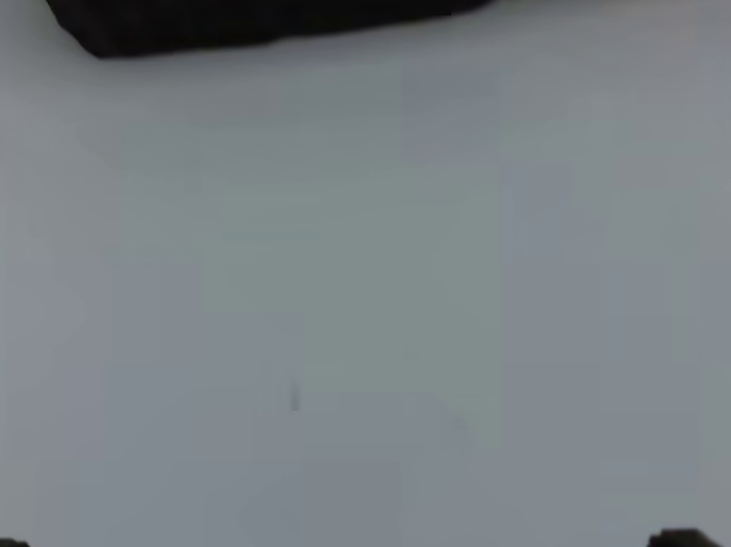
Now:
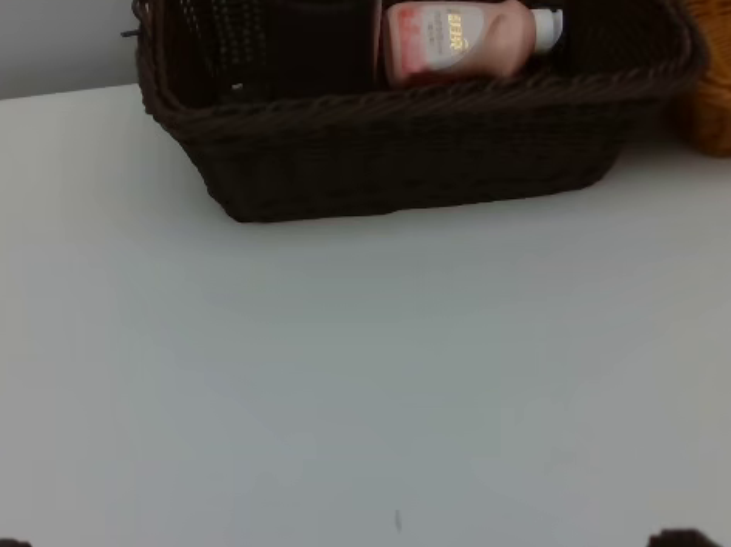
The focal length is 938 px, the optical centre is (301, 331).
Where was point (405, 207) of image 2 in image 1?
[285, 35]
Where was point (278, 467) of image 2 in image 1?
[161, 337]
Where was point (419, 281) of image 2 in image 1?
[303, 122]
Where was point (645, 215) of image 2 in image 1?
[539, 38]
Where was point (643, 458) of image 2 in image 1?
[537, 304]
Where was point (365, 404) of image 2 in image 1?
[250, 262]
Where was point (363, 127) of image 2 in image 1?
out of view
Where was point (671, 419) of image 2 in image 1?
[564, 262]
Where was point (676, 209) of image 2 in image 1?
[571, 30]
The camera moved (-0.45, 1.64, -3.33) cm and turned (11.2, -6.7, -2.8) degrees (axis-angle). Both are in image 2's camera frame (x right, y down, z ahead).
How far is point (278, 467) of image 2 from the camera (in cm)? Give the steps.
Match in image 1: (161, 337)
Lens distortion: small
Without the rotation = (161, 337) rotated by (-11.2, 6.7, 2.8) degrees = (266, 518)
Parallax in y = 518 - 467 = 51 px
Pixels from centre = 518 - 331 = 187 px
Depth = (focal length * move down - pixels from centre * move ahead) / parallax = (938 * 1.64 - 187 * (-3.33)) / 51 = (1538.32 - (-622.71)) / 51 = 2161.03 / 51 = 42.4 cm
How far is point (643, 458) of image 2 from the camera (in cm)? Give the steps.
Match in image 1: (537, 304)
Lens distortion: small
Without the rotation = (537, 304) rotated by (-11.2, 6.7, 2.8) degrees = (659, 507)
Parallax in y = 507 - 458 = 49 px
Pixels from centre = 507 - 331 = 176 px
Depth = (focal length * move down - pixels from centre * move ahead) / parallax = (938 * 1.64 - 176 * (-3.33)) / 49 = (1538.32 - (-586.08)) / 49 = 2124.4 / 49 = 43.4 cm
